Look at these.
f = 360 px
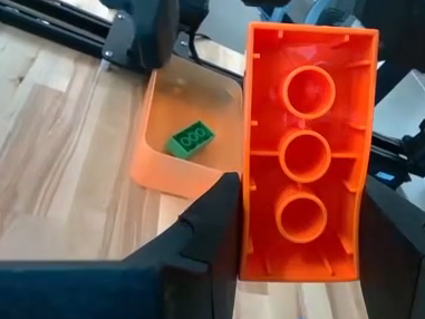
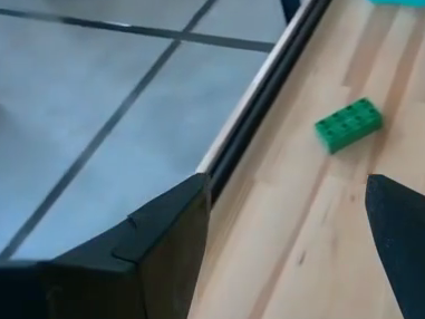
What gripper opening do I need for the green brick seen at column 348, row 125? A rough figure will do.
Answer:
about 4 centimetres
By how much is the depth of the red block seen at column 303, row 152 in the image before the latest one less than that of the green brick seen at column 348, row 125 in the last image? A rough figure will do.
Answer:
27 centimetres
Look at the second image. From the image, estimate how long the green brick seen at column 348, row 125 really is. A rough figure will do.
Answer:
about 7 centimetres
